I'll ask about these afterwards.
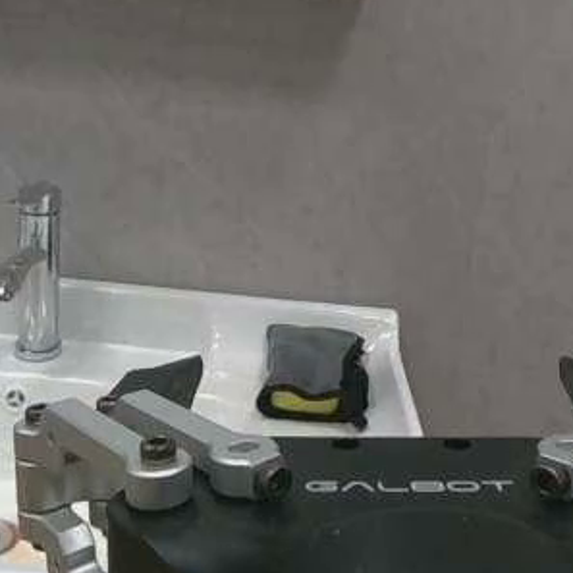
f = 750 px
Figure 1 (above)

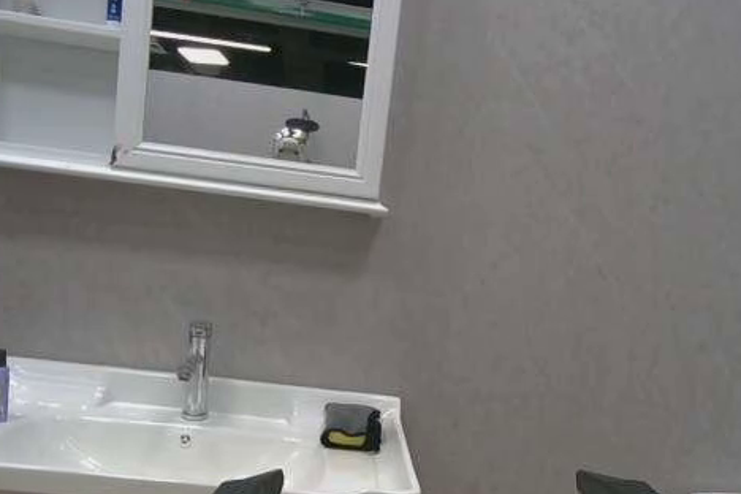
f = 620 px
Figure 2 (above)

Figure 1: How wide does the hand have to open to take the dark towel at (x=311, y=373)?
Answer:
about 4.1 inches
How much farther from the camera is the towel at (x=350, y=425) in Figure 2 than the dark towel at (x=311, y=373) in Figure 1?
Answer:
15.1 inches
